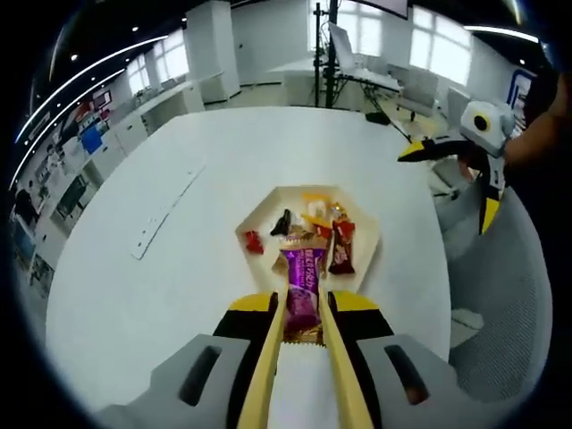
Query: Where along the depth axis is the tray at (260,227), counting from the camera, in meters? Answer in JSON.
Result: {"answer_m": 0.314}
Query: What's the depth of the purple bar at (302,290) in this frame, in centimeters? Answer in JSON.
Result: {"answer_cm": 12.6}
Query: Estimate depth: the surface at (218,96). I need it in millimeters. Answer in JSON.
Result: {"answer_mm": 3243}
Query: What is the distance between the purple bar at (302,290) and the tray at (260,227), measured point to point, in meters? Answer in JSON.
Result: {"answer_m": 0.203}
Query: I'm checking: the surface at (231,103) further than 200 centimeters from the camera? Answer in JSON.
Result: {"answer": true}
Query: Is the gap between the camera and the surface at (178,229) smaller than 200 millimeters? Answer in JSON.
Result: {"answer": false}
